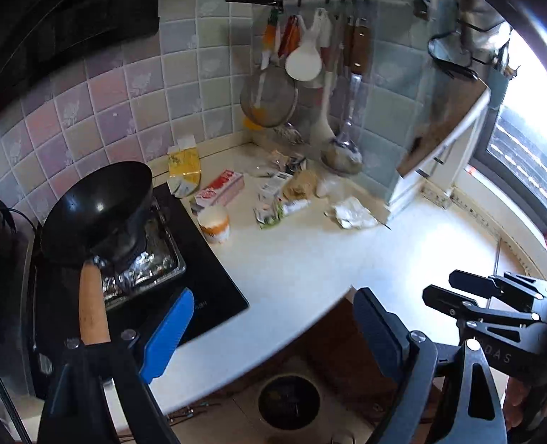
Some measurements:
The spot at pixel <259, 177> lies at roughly 56.8 cm from the camera.
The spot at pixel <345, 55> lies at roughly 30.5 cm from the camera.
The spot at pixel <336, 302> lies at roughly 32.5 cm from the camera.
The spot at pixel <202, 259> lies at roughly 36.8 cm from the camera.
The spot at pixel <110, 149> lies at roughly 44.2 cm from the camera.
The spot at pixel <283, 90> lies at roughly 40.3 cm from the camera.
